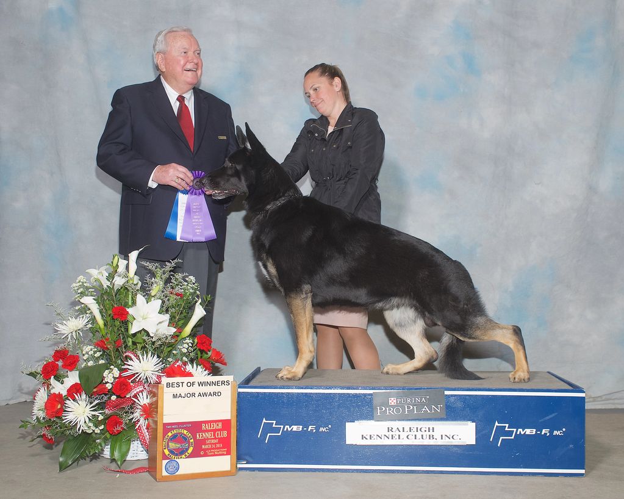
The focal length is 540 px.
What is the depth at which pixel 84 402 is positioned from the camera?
3.09 metres

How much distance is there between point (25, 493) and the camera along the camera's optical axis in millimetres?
2812

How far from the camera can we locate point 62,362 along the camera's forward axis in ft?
10.8

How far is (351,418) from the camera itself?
2990 millimetres

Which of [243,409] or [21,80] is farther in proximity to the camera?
[21,80]

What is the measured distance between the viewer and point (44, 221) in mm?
4891

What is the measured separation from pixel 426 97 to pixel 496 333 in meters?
2.51

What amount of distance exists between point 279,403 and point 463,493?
3.47ft

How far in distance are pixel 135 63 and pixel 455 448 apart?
4.12 meters

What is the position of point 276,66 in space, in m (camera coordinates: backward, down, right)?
(-4.94, -1.67, -0.32)

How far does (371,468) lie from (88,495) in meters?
1.49

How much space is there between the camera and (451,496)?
2695mm

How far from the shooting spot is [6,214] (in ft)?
15.9

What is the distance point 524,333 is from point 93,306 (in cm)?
364

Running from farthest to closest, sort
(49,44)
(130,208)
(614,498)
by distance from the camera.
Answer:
(49,44) > (130,208) > (614,498)

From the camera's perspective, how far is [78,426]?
3.07 metres

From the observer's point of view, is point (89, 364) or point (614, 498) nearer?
point (614, 498)

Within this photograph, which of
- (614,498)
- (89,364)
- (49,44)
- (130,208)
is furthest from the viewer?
(49,44)

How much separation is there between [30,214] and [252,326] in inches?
88.2

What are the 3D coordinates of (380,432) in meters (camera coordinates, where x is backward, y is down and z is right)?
(-2.98, 1.01, 0.38)

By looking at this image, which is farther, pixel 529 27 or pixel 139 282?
pixel 529 27

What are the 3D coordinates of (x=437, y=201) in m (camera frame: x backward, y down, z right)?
(-4.94, -0.44, 1.14)

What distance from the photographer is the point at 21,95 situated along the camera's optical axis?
4840mm
